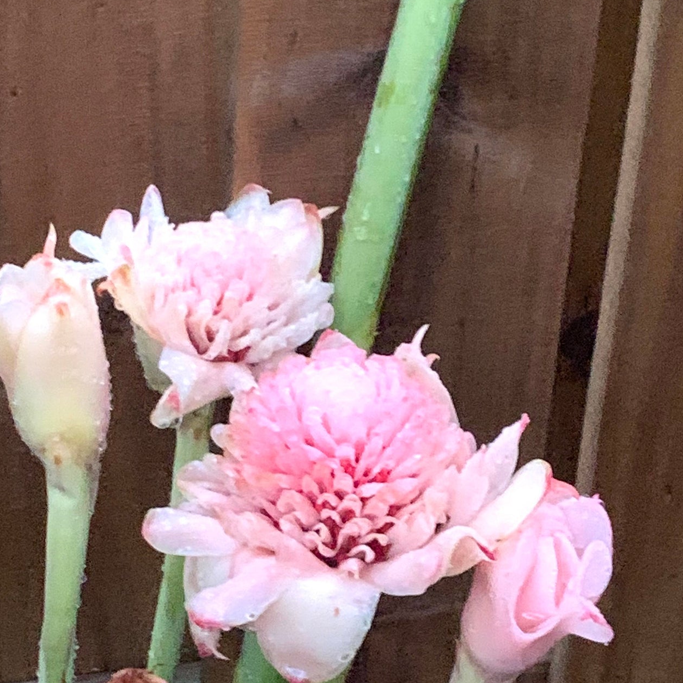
What's the depth of the pink flower petal located at (241, 594) in this frame?
Answer:
approx. 18.7 in
What is the depth value of the light pink flower located at (339, 504)?
Answer:
approx. 19.0 in
Find the depth of the flower stalk base located at (61, 592).
Answer:
approx. 21.6 in
Camera distance of the surface at (415, 654)?
Answer:
approx. 31.5 in
I want to know how far the flower bud located at (46, 355) is from the camera.
Answer:
approx. 19.9 in
What's the distance to the surface at (149, 569) from the camera position?
Answer:
approx. 30.7 in
Depth reading at the surface at (103, 68)?
Answer:
approx. 27.5 in
